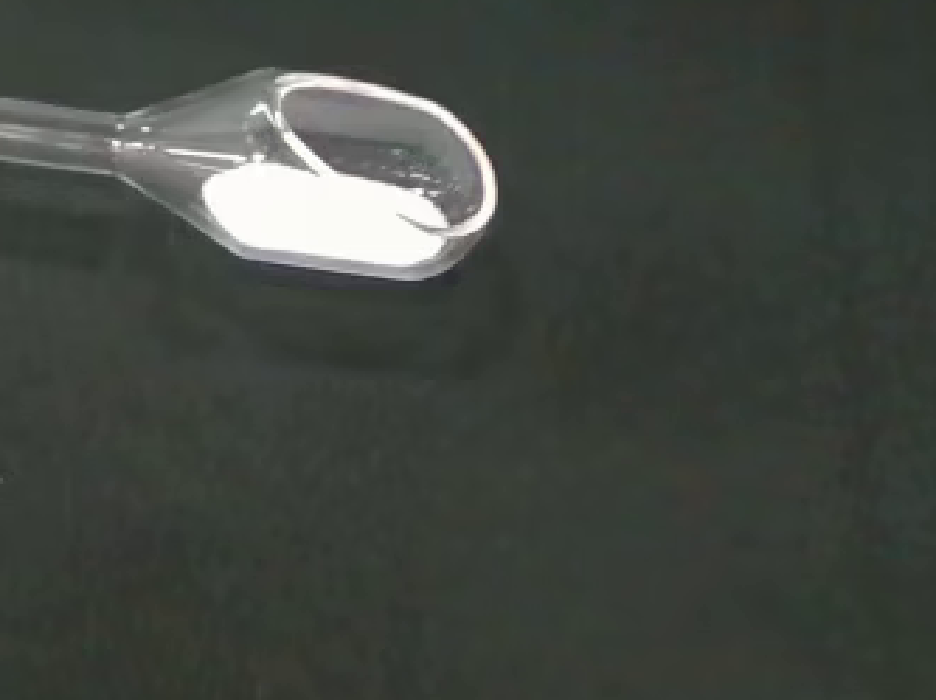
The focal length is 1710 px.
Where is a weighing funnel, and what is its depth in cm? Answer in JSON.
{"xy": [302, 170], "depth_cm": 32.0}
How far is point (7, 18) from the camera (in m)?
0.354
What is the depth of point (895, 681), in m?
0.300
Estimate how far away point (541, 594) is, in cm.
30.0
